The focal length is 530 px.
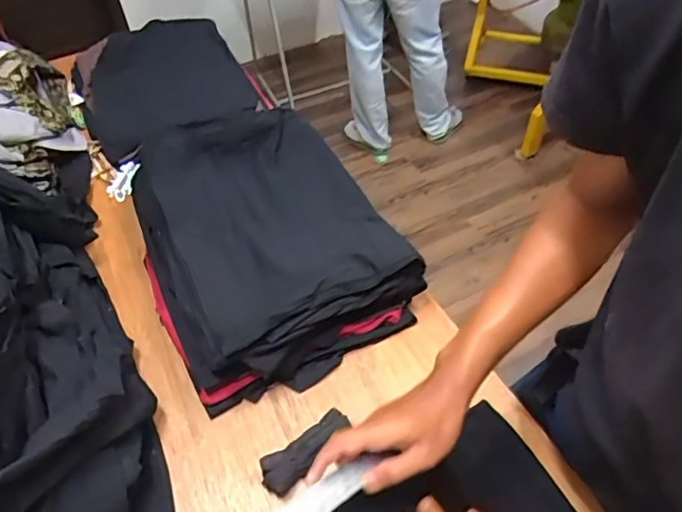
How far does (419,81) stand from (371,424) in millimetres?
1928

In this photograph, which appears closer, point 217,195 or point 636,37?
point 636,37

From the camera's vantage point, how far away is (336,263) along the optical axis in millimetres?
787

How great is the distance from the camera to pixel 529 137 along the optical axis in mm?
2239

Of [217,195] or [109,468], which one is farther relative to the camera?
[217,195]

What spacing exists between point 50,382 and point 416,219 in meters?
1.608

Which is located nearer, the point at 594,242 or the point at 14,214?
the point at 594,242

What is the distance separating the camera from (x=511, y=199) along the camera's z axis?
84.22 inches

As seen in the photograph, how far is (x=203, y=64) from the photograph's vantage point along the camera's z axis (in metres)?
1.252

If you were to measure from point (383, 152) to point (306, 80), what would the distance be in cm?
61.2

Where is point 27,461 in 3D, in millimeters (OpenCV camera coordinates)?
(-295, 193, 497)

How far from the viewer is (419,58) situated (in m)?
2.111

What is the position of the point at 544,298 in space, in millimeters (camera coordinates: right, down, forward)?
(202, 42, 524)

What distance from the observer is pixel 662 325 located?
354 millimetres

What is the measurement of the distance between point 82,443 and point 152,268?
12.50 inches

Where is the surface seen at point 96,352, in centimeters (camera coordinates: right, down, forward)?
(-32.8, 12.9, 70.8)

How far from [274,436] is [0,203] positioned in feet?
1.621

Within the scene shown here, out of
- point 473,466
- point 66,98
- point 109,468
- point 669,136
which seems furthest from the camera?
point 66,98

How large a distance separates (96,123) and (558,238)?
3.151ft

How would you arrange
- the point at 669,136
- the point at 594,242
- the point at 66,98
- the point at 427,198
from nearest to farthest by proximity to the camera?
the point at 669,136 < the point at 594,242 < the point at 66,98 < the point at 427,198

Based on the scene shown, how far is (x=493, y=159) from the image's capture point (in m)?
2.377

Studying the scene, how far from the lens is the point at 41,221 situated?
31.17 inches

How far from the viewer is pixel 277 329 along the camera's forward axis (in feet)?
2.316
